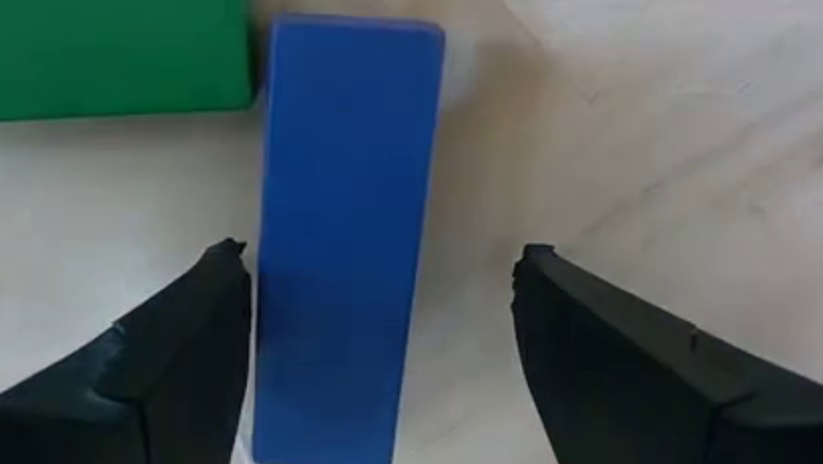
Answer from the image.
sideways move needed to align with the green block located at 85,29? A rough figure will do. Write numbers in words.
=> Left four centimetres.
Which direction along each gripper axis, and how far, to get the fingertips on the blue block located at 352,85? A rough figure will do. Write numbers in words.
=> Left one centimetre; up three centimetres; back one centimetre.
